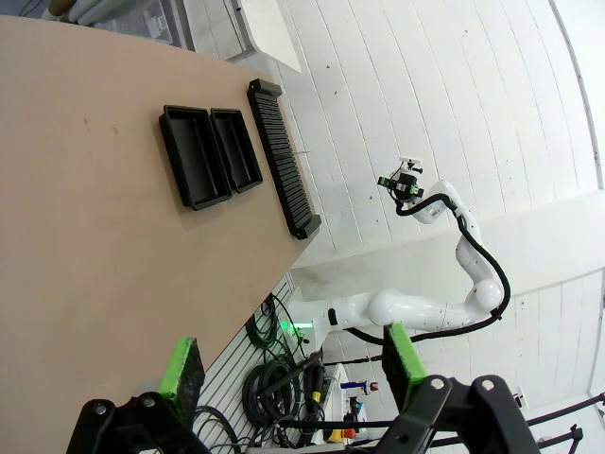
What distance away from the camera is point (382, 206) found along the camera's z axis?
212.8cm

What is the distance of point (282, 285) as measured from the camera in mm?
1185

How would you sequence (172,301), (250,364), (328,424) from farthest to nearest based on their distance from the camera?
(250,364)
(328,424)
(172,301)

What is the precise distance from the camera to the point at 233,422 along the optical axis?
74.7 cm

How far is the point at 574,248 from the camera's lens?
5.903 feet

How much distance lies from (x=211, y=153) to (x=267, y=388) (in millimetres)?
624

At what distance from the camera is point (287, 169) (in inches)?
39.96

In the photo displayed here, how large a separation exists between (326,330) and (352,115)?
1.432 meters

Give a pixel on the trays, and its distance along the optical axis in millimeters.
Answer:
(194, 156), 618 millimeters

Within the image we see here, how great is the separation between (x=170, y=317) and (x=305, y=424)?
1.818 ft

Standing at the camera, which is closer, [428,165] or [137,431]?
[137,431]

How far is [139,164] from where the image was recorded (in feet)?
1.568

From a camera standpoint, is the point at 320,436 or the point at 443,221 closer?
the point at 320,436

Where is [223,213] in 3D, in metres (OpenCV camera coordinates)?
(-0.158, -0.037, 0.678)

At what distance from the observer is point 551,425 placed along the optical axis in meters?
2.084

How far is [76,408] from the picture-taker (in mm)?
283

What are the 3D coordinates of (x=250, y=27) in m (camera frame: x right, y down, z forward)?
(-0.186, -0.728, 1.065)

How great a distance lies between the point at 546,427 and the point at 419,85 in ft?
9.893
